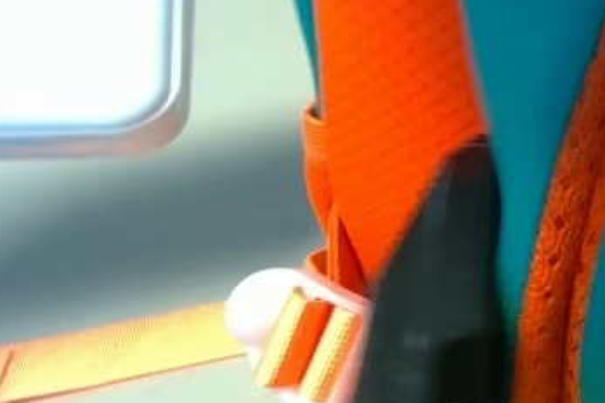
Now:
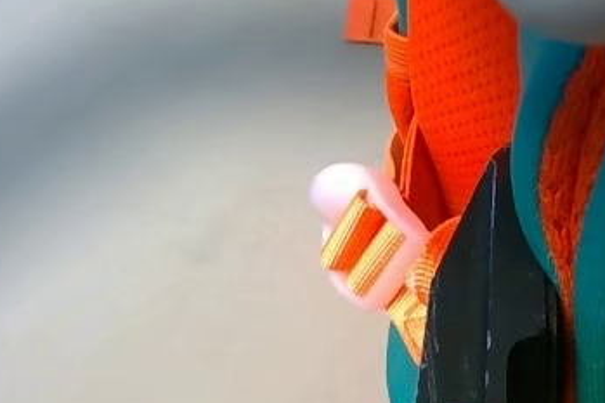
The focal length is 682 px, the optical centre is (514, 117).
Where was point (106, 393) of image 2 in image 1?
out of view
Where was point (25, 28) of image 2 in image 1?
out of view
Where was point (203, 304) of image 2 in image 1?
out of view
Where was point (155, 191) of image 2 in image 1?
out of view
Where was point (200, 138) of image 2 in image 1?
out of view
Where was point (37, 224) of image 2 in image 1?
out of view
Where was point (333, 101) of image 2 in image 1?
out of view
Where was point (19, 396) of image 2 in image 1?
out of view
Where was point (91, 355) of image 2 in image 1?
out of view
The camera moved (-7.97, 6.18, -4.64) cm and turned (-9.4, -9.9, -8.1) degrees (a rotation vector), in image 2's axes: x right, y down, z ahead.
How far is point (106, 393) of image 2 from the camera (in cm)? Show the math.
In image 1: out of view, so can't triangulate
Depth: about 22.6 cm
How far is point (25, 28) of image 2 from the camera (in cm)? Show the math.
In image 1: out of view, so can't triangulate
Depth: about 38.0 cm
